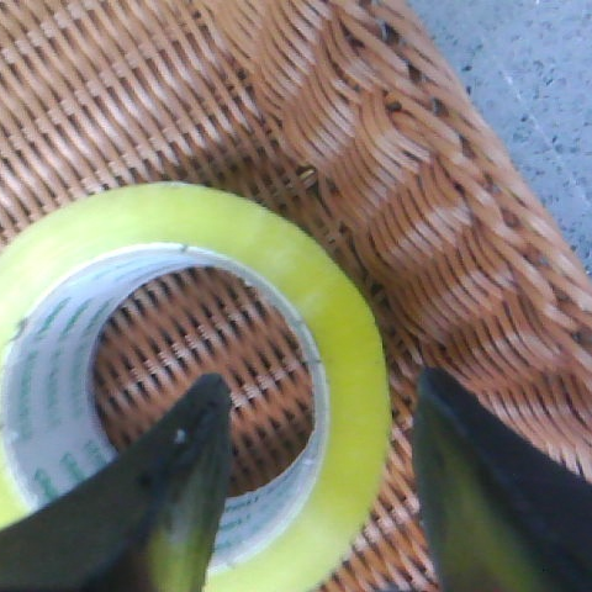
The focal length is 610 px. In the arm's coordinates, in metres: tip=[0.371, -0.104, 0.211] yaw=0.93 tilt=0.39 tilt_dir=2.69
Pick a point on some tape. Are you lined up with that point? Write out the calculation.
Tape: pixel (21, 438)
Going straight down, the gripper lands at: (320, 411)
Offset right in the picture ≈ -0.075 m
Offset up in the picture ≈ -0.011 m
Picture right, in the arm's axes = (cos(yaw), sin(yaw)) = (cos(0.93), sin(0.93)) = (0.598, 0.802)
Picture up, in the arm's axes = (-sin(yaw), cos(yaw)) = (-0.802, 0.598)
Move = offset right · picture right + offset up · picture up = -0.075 · (0.598, 0.802) + (-0.011) · (-0.802, 0.598) = (-0.036, -0.067) m
New position = tip + move = (0.371, -0.104) + (-0.036, -0.067) = (0.335, -0.171) m
Length of the move = √((-0.036)² + (-0.067)²) = 0.076 m
Lined up (within 0.02 m)? 0.076 ≥ 0.02, so no
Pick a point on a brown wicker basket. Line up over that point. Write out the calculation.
Brown wicker basket: pixel (322, 110)
Going straight down, the gripper lands at: (320, 411)
Offset right in the picture ≈ -0.004 m
Offset up in the picture ≈ 0.082 m
Picture right, in the arm's axes = (cos(yaw), sin(yaw)) = (cos(0.93), sin(0.93)) = (0.598, 0.802)
Picture up, in the arm's axes = (-sin(yaw), cos(yaw)) = (-0.802, 0.598)
Move = offset right · picture right + offset up · picture up = -0.004 · (0.598, 0.802) + 0.082 · (-0.802, 0.598) = (-0.068, 0.046) m
New position = tip + move = (0.371, -0.104) + (-0.068, 0.046) = (0.303, -0.058) m
Length of the move = √((-0.068)² + 0.046²) = 0.082 m
Lined up already (within 0.02 m)? 0.082 ≥ 0.02, so no
